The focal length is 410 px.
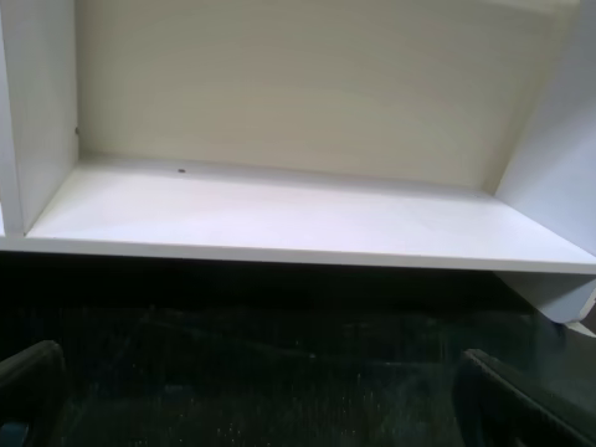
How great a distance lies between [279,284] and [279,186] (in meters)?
0.107

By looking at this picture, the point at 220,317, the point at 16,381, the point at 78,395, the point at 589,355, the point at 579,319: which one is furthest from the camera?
the point at 579,319

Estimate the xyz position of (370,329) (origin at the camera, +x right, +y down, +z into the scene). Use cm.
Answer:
(6.9, 10.2, 39.7)

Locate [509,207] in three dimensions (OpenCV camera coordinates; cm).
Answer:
(26.3, -1.9, 53.4)

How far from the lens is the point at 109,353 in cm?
30.8

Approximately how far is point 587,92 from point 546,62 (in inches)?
2.79

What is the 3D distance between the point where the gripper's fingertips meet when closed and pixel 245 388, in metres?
0.228

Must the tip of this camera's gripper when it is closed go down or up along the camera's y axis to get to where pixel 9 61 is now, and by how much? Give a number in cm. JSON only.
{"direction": "up", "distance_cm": 13.2}

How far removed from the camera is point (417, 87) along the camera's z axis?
495mm

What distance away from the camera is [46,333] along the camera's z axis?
314 millimetres

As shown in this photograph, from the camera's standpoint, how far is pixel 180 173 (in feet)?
1.417

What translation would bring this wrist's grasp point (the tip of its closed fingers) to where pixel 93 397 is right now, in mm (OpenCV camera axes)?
(-134, 91, 171)

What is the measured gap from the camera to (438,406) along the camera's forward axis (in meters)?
0.326

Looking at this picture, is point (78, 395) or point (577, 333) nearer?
point (78, 395)

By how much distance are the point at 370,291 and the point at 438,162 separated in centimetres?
20.5

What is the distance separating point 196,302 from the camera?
38.6 centimetres

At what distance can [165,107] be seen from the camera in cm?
44.1

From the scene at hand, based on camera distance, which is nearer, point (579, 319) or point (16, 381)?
point (16, 381)

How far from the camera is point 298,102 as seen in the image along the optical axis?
471 millimetres

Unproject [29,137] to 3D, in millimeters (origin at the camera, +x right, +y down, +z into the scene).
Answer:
(-194, -63, 276)

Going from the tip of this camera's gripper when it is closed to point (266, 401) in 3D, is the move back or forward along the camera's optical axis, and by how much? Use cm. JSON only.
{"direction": "forward", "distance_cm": 19.9}

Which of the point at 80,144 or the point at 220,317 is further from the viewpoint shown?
the point at 80,144

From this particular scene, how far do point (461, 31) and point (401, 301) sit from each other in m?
0.311

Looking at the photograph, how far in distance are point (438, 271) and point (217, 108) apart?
33.6cm

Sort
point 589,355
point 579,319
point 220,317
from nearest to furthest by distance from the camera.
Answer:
point 220,317 → point 589,355 → point 579,319

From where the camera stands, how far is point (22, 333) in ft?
1.013

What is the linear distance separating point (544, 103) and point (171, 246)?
47.3 centimetres
